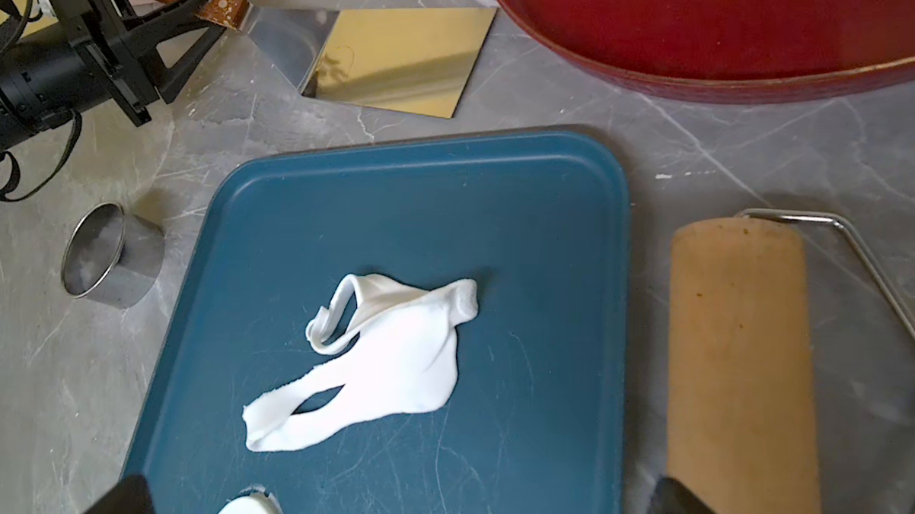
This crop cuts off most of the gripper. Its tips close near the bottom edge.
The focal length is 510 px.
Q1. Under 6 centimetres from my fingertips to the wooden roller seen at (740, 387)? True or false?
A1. false

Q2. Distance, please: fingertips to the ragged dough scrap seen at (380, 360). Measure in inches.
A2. 6.0 inches.

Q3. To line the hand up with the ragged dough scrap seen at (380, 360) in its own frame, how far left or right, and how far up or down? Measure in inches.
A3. 0.2 inches to the left, then 3.2 inches down.

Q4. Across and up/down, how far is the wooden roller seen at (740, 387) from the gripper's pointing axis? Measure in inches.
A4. 4.1 inches to the right, then 1.0 inches down.

